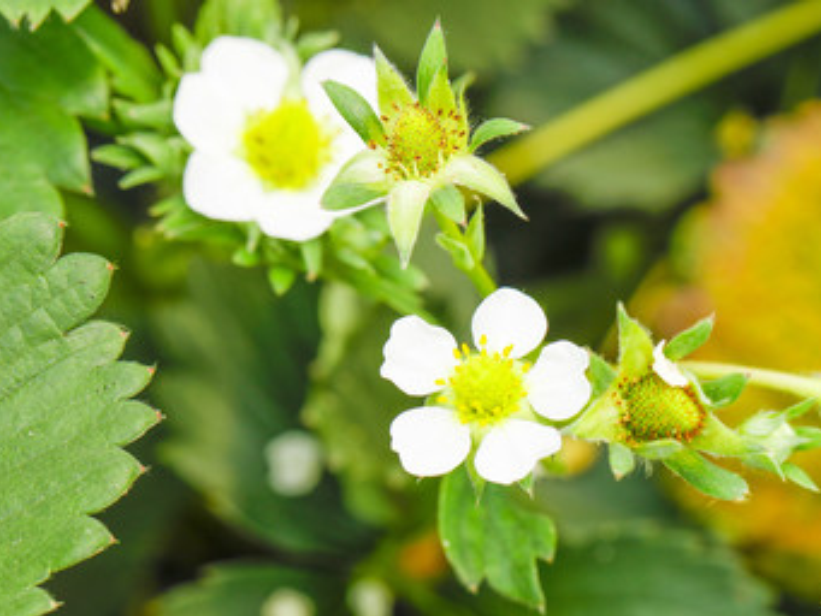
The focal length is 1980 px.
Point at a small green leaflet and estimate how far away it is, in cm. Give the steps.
Location: (494, 537)
Edge pixels: (444, 477), (542, 607)
Apparent span = √((542 - 444)² + (607 - 477)²) = 163 px
Physical span ≈ 2.0 cm
Distance = focal length · physical span / apparent span = 1980 · 2.0 / 163 = 24.3 cm
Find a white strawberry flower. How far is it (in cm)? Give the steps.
Location: (485, 391)
Edge pixels: (391, 427), (586, 359)
Apparent span = √((586 - 391)² + (427 - 359)²) = 207 px
Physical span ≈ 2.4 cm
Distance = focal length · physical span / apparent span = 1980 · 2.4 / 207 = 23.0 cm
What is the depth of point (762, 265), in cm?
33.4
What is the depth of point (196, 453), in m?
0.311
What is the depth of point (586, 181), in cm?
35.4
